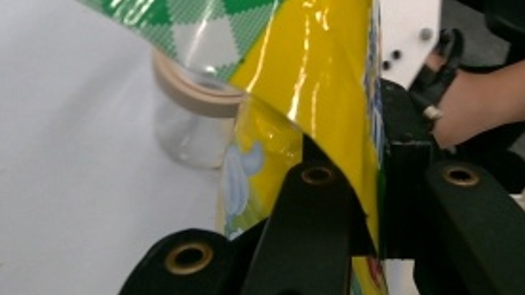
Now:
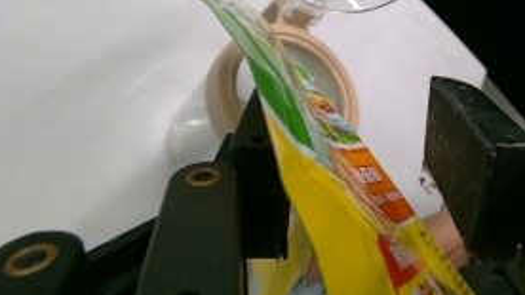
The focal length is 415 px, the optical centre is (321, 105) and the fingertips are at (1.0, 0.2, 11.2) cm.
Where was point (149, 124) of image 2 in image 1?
[137, 124]
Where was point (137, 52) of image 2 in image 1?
[111, 73]
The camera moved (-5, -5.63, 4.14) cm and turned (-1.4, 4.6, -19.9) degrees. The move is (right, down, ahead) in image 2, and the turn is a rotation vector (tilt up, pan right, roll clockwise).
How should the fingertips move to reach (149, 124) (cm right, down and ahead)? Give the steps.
In image 1: (137, 124)
Lens distortion: small
With the camera's turn undone = (137, 124) rotated by (1.4, -4.6, 19.9) degrees = (103, 42)
Disparity in y = 42 − 124 = -82 px
Pixels from centre = 42 − 105 = -63 px
Depth = (focal length × move down − pixels from centre × move ahead) / disparity = (415 × (-5.63) − (-63) × 4.14) / (-82) = (-2336.45 − (-260.82)) / (-82) = -2075.63 / (-82) = 25.3 cm
Right of the camera = (x − centre x) × depth / focal length = (149 − 321) × 25.3 / 415 = -10.5 cm
Down from the camera = (y − centre y) × depth / focal length = (124 − 105) × 25.3 / 415 = 1.2 cm
Offset = (right, down, depth) − fingertips = (-10.5, 1.2, 25.3) − (1.0, 0.2, 11.2) = (-11.5, 1.0, 14.1) cm
Would the fingertips close on that exact spot? no
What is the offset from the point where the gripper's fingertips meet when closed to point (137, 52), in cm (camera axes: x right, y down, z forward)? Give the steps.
In image 1: (111, 73)
Lens distortion: small
With the camera's turn undone = (111, 73) rotated by (1.4, -4.6, 19.9) degrees = (94, -18)
Disparity in y = -18 − 52 = -70 px
Pixels from centre = -18 − 105 = -123 px
Depth = (focal length × move down − pixels from centre × move ahead) / disparity = (415 × (-5.63) − (-123) × 4.14) / (-70) = (-2336.45 − (-509.22)) / (-70) = -1827.23 / (-70) = 26.1 cm
Right of the camera = (x − centre x) × depth / focal length = (137 − 321) × 26.1 / 415 = -11.6 cm
Down from the camera = (y − centre y) × depth / focal length = (52 − 105) × 26.1 / 415 = -3.3 cm
Offset = (right, down, depth) − fingertips = (-11.6, -3.3, 26.1) − (1.0, 0.2, 11.2) = (-12.6, -3.5, 14.9) cm
Would the fingertips close on that exact spot? no
